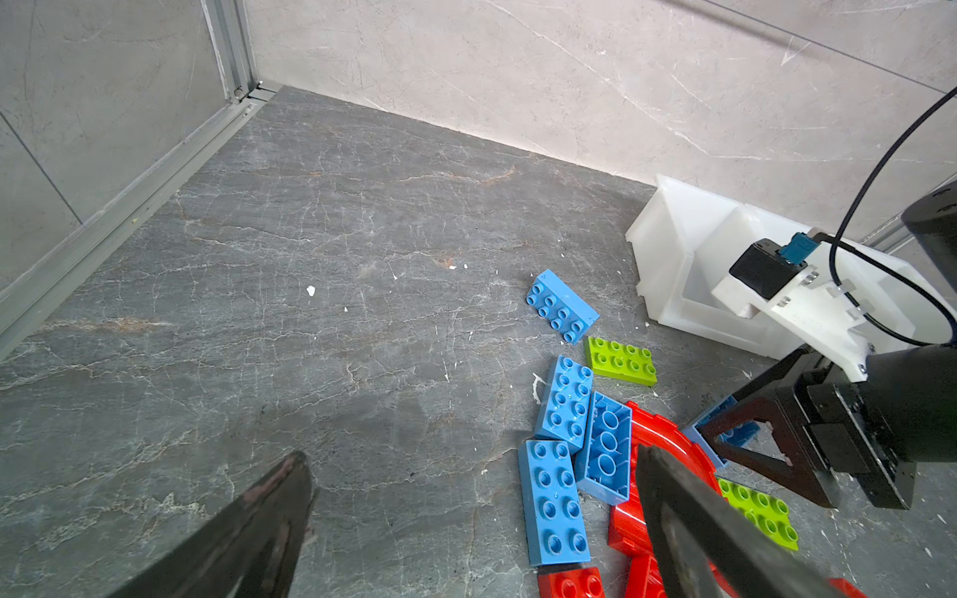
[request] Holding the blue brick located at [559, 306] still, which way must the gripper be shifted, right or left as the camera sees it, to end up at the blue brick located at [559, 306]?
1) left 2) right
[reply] 2
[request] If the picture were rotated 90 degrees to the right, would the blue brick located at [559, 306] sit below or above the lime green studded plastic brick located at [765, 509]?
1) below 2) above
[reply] 2
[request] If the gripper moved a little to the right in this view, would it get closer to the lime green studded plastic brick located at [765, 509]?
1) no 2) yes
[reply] 2
